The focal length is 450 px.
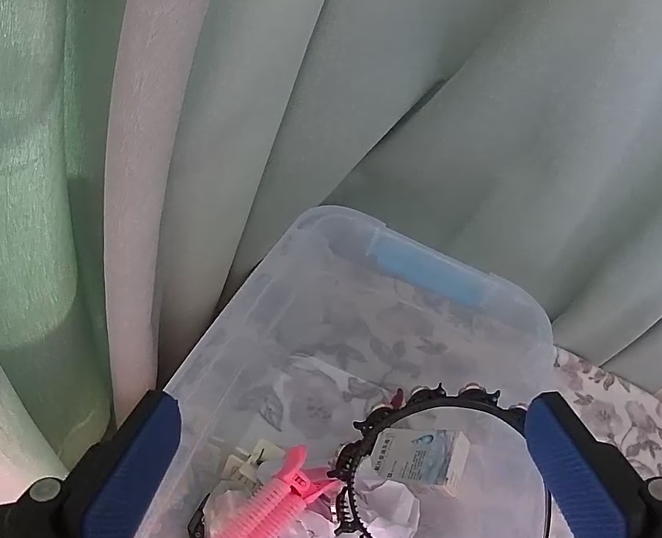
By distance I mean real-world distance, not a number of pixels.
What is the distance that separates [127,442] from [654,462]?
1.997 ft

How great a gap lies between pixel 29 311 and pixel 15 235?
0.078 meters

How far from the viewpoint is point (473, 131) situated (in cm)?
37.3

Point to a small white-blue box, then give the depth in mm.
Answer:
(423, 457), 296 mm

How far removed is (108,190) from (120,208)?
14 mm

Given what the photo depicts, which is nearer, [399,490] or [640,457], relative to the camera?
[399,490]

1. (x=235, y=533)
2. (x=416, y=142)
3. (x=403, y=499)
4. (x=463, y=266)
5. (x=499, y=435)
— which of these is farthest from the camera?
(x=416, y=142)

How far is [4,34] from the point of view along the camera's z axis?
6.64 inches

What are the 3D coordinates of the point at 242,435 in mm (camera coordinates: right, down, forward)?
(-77, 142, 364)

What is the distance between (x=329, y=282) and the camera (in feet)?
1.265

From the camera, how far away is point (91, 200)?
0.385 metres

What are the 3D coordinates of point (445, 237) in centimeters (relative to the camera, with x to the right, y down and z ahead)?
(12.1, -3.4, 46.8)

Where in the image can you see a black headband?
[426,413]

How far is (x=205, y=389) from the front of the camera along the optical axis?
0.246 meters

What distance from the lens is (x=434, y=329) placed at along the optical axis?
1.275ft

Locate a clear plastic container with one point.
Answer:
(235, 325)

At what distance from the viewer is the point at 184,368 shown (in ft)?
0.724

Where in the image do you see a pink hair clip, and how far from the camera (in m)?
[246, 534], 0.197 m

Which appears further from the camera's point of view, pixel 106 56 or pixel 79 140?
pixel 79 140

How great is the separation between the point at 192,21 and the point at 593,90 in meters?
0.303

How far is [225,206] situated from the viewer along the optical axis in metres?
0.391
